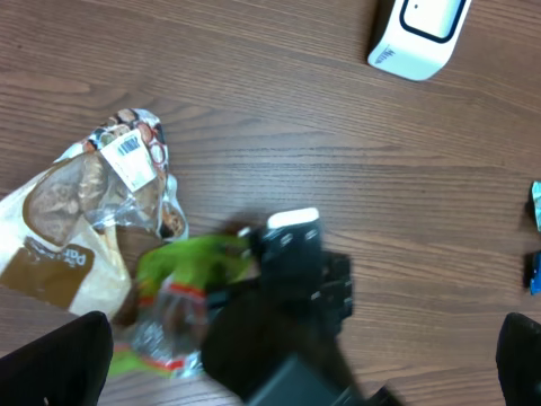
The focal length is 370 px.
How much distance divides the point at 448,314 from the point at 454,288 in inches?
1.43

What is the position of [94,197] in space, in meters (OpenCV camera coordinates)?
(-0.160, -0.005, 0.346)

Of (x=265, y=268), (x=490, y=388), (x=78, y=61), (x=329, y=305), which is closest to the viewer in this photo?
(x=265, y=268)

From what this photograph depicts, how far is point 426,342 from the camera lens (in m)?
0.469

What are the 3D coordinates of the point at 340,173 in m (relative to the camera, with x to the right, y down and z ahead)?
(0.089, -0.037, 0.455)

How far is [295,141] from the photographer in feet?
1.462

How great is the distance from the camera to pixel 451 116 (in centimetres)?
48.7

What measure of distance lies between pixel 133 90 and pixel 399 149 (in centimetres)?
32.9

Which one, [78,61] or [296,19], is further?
[296,19]

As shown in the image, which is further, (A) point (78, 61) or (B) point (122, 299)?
(A) point (78, 61)

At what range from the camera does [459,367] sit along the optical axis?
47.7cm

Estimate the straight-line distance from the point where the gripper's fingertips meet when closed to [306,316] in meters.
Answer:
0.198

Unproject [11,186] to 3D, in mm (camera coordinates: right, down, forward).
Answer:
(-261, -17, 390)

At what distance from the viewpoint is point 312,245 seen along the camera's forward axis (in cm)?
28.5

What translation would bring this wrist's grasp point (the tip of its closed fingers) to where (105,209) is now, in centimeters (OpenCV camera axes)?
(-15.8, -2.8, 25.5)

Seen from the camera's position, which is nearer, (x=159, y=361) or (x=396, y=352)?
(x=159, y=361)

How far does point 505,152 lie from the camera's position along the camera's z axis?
1.645 feet

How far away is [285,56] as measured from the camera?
1.465 ft

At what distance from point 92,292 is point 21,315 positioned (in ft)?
0.296

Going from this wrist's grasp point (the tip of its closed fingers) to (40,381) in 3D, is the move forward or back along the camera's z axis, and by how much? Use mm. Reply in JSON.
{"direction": "back", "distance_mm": 21}

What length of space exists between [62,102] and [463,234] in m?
0.515

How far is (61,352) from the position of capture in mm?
79

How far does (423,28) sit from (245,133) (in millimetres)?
239

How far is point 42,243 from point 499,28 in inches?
24.87

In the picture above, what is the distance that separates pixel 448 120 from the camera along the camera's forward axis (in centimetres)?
48.6

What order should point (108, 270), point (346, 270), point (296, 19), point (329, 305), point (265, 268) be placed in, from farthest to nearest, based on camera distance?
point (296, 19) → point (108, 270) → point (346, 270) → point (329, 305) → point (265, 268)

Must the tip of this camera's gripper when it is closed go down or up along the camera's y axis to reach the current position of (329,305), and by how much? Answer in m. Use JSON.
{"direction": "down", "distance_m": 0.053}
